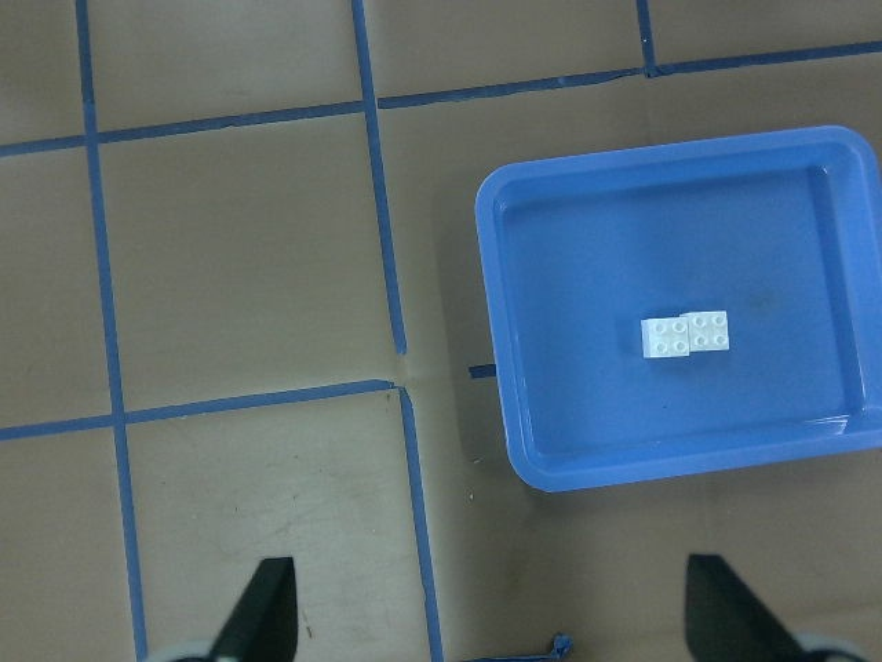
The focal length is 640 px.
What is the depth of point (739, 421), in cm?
53.5
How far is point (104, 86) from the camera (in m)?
0.547
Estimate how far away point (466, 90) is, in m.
0.551
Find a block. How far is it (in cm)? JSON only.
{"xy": [666, 334], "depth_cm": 52.0}
